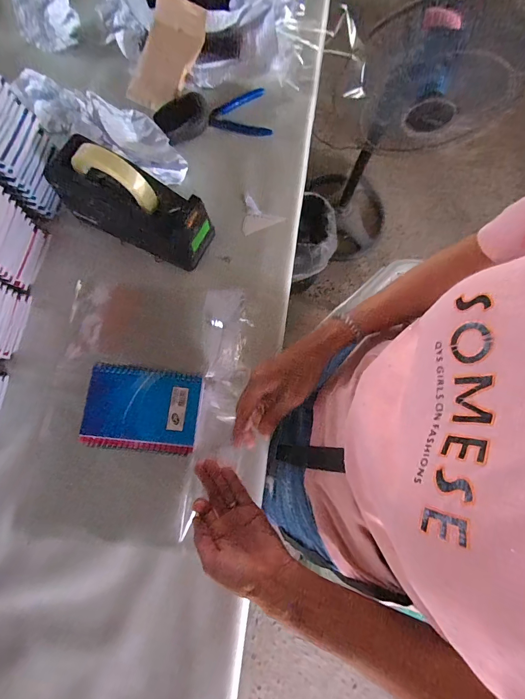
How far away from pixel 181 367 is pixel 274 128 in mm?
413

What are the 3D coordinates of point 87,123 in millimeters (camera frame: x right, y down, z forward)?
(-243, -315, 486)

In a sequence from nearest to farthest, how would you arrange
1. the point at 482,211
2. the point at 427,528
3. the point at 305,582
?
1. the point at 427,528
2. the point at 305,582
3. the point at 482,211

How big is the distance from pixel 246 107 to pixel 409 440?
1.881ft

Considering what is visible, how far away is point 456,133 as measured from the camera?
812 mm

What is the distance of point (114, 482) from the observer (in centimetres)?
45.1

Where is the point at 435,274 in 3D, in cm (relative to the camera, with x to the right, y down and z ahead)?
(17.8, -7.7, 36.0)

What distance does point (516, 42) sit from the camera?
61.5 centimetres

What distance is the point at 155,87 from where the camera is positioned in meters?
0.558

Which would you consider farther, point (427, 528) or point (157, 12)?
point (157, 12)

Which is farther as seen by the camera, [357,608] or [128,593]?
[128,593]

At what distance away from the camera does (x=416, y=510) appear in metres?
0.207

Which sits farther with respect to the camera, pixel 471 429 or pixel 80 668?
pixel 80 668

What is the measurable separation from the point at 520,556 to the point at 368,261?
4.376 feet

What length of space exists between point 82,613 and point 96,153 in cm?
52.5

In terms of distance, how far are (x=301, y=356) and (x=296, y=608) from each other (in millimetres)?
238

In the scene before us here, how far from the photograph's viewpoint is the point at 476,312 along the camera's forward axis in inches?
8.58

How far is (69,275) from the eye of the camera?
1.651ft

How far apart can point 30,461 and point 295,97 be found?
683 mm

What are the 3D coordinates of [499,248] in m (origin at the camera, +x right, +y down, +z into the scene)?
(0.205, -0.087, 0.302)

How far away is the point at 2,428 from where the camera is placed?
17.77 inches

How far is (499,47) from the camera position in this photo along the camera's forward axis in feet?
2.026

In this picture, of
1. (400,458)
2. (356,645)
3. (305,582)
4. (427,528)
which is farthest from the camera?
(305,582)
